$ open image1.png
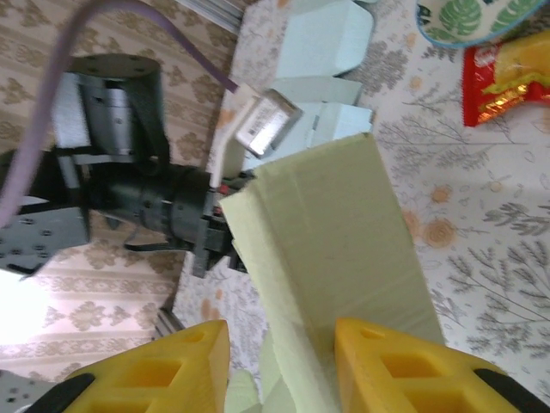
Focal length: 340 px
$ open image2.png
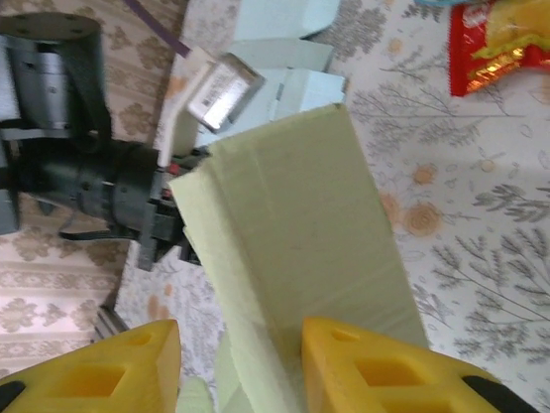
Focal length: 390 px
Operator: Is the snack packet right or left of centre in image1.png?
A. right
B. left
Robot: A.
